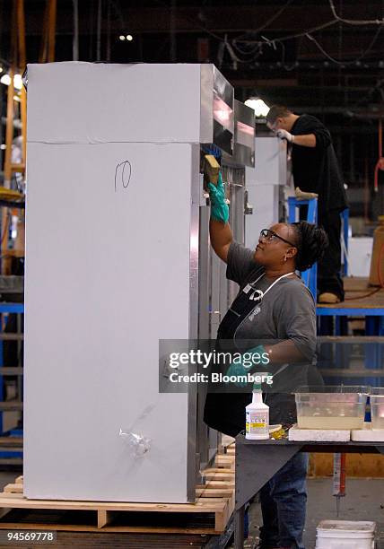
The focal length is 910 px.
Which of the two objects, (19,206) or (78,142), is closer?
(78,142)

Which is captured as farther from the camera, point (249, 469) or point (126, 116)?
point (126, 116)

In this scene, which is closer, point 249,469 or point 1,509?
point 249,469

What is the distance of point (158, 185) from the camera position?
5.10 meters

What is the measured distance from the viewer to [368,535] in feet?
14.7

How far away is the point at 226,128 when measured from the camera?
5734 mm

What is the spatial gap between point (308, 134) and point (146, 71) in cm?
346

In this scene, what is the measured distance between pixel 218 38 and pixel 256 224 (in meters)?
2.93

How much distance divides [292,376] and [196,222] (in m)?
1.02

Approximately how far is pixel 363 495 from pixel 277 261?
3102 mm

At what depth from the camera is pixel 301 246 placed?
519 cm

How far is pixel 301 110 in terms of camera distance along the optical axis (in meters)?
17.8

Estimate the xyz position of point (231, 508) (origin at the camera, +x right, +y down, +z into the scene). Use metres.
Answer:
(0.23, 1.40, 5.46)

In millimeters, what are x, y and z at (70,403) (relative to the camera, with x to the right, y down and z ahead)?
(-692, 733, 5191)

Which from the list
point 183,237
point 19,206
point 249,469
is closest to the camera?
point 249,469

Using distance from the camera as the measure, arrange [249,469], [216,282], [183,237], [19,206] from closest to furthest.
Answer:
[249,469], [183,237], [216,282], [19,206]

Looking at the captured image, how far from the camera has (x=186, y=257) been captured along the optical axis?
509cm

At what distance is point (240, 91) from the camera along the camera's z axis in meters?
15.5

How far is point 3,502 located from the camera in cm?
516

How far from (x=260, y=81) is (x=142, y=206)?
979cm

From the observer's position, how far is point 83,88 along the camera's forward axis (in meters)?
5.15

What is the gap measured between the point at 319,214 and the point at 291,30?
5.08 metres

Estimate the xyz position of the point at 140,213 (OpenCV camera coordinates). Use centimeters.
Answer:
(-29, -35, 512)
